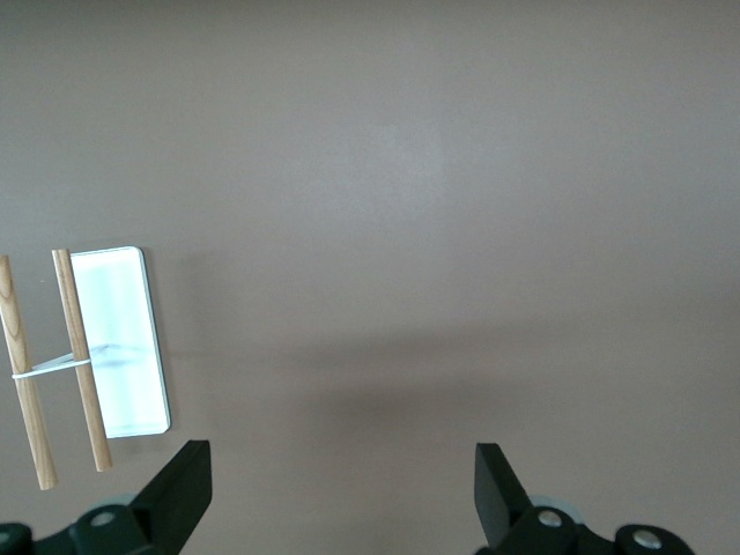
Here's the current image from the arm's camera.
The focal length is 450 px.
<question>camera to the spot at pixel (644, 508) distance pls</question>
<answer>55.4 cm</answer>
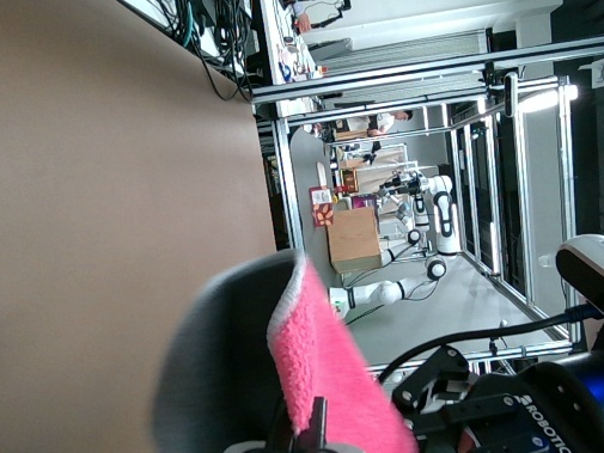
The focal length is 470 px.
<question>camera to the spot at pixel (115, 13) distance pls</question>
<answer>66.0 cm</answer>
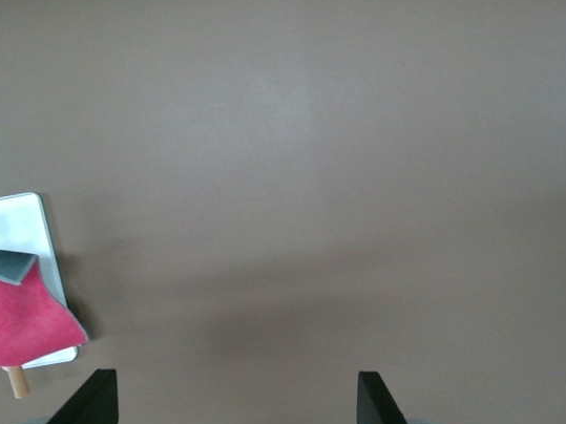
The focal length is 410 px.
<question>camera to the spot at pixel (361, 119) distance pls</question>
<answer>54.9 cm</answer>
